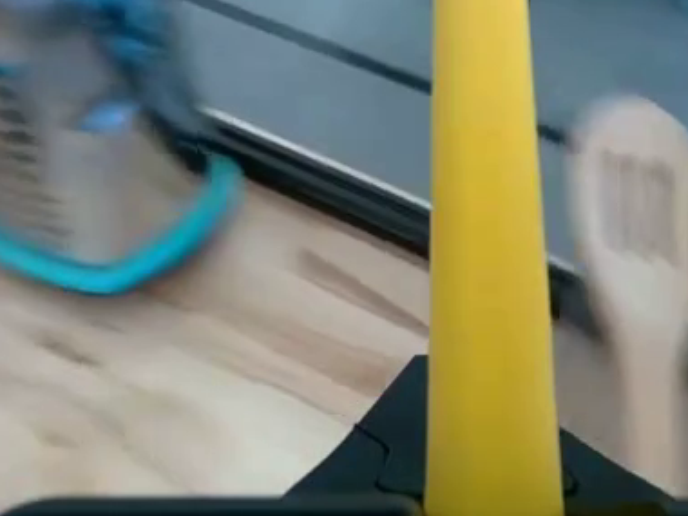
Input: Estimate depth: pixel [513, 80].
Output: roughly 6.5 cm
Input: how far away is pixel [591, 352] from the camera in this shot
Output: roughly 29.3 cm
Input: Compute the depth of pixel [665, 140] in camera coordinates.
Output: roughly 22.9 cm
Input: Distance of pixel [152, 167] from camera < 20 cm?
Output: no
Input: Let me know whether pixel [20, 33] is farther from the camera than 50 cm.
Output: no
